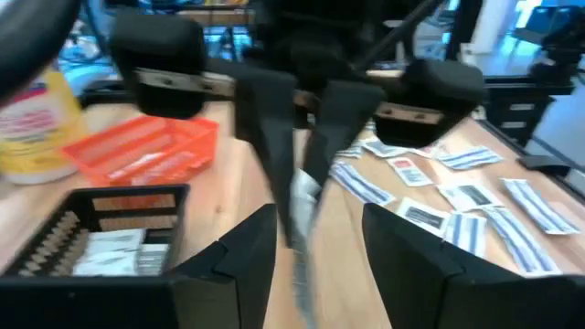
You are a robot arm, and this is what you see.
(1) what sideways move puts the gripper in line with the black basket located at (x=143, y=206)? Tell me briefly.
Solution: Maybe 16.0 cm left.
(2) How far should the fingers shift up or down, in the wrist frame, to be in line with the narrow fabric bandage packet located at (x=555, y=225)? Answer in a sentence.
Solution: Go 10.9 cm down.
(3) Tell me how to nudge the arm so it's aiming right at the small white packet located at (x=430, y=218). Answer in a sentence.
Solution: 13.8 cm right and 10.8 cm down should do it.
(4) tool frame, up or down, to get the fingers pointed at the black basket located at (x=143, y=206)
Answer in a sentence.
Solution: To aim directly at the black basket located at (x=143, y=206), the end effector must shift, in its own frame, down.
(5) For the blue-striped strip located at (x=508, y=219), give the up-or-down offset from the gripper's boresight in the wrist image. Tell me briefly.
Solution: Should be 10.7 cm down.
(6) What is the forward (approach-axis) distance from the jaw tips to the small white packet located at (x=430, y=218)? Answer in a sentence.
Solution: That'd be 18.9 cm.
